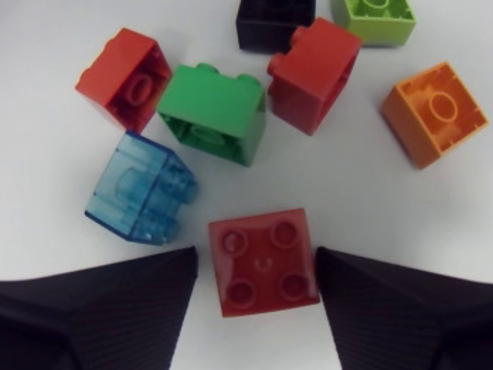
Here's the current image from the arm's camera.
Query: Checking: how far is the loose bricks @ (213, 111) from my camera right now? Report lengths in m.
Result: 0.098 metres
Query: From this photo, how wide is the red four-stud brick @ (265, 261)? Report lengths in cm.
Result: 3.1 centimetres
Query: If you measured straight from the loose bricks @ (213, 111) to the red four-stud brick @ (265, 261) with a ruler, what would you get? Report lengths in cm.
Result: 5.0 centimetres
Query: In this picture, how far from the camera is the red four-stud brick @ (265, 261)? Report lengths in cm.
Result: 9.9 centimetres
